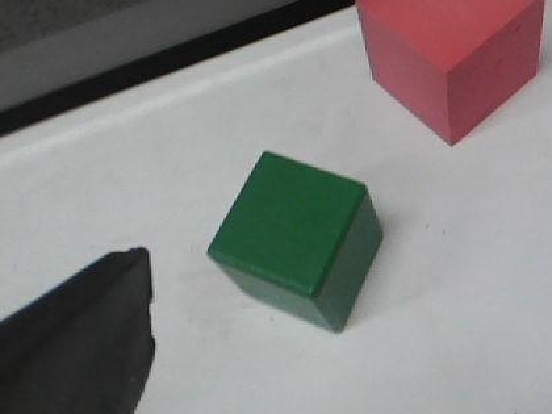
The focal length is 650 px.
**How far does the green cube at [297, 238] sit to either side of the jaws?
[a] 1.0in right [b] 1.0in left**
[b] 1.0in left

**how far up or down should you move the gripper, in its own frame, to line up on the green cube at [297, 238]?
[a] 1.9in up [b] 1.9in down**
[b] 1.9in down

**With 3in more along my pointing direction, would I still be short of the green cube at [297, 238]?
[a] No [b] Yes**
[b] Yes

